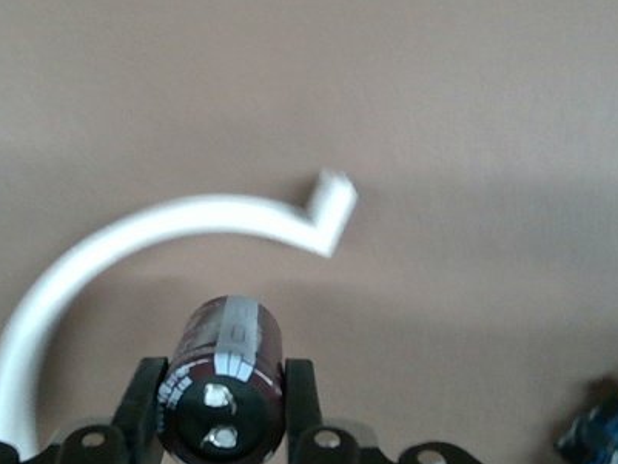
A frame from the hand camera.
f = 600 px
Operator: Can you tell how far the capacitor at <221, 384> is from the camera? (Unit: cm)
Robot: 13.4
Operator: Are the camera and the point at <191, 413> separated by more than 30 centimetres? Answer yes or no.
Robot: no
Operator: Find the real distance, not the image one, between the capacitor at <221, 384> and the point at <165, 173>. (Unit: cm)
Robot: 10.8
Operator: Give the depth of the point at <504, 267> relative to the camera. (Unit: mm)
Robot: 244
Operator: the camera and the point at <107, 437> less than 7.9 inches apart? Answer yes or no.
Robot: yes
